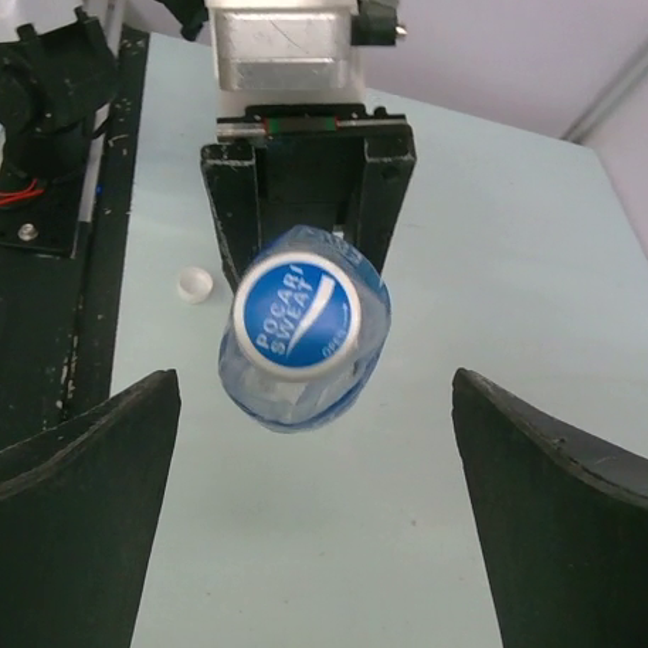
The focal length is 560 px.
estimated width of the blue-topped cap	1.1 in
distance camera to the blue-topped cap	4.9 in
